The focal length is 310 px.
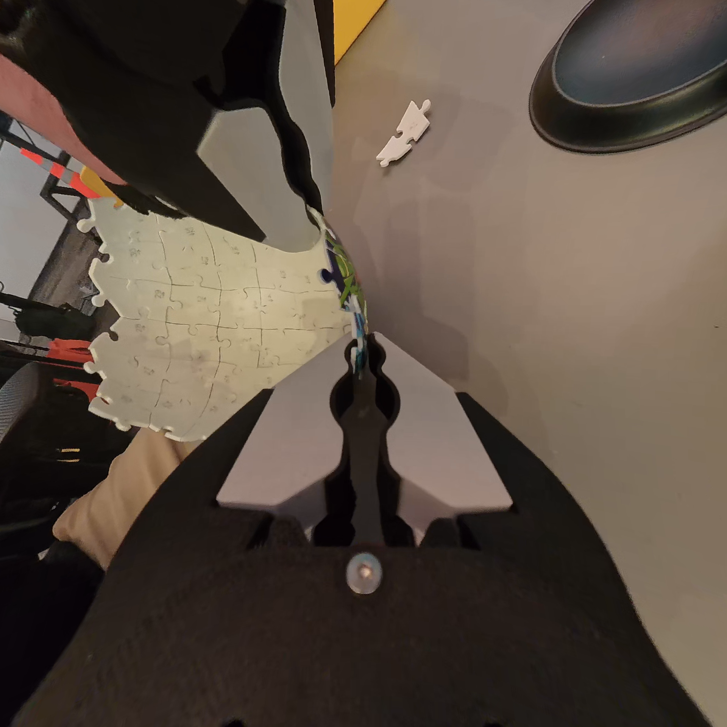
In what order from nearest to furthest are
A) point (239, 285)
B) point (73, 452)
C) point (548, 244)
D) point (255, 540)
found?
1. point (255, 540)
2. point (548, 244)
3. point (239, 285)
4. point (73, 452)

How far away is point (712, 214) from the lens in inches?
4.30

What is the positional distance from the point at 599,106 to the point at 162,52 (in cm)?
16.1

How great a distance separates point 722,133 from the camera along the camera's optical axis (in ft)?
0.370

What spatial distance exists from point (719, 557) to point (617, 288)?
9.3cm

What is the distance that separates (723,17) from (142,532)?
0.239m

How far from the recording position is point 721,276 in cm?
10.5

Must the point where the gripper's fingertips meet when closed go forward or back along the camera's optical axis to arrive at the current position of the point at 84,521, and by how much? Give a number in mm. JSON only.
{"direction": "forward", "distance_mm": 155}

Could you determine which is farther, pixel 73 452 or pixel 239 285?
pixel 73 452

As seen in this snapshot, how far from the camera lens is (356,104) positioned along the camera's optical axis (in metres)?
0.236

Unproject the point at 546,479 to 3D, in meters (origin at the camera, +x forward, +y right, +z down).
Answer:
(0.069, 0.041, 0.026)

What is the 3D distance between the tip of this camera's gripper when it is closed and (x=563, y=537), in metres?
0.112

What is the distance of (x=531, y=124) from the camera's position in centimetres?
15.5

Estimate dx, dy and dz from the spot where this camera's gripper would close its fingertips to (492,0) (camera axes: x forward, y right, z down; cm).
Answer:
(3.4, 7.8, -20.6)

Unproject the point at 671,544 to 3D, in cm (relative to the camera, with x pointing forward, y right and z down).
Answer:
(9.7, 9.8, 5.8)

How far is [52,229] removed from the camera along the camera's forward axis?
3.621 m

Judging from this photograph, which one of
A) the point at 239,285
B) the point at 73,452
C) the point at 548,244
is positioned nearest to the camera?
the point at 548,244

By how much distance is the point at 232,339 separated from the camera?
0.194 metres

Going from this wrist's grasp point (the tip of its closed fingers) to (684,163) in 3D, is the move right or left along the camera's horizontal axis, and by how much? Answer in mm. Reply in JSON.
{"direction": "right", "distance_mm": 123}

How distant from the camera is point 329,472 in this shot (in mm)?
70

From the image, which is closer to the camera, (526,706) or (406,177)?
(526,706)

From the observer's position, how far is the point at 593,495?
110mm

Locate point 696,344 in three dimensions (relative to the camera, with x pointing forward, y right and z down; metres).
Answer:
(0.104, 0.114, -0.006)

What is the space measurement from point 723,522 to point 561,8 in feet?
0.799

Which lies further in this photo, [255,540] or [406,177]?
[406,177]

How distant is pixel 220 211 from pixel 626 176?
160 mm
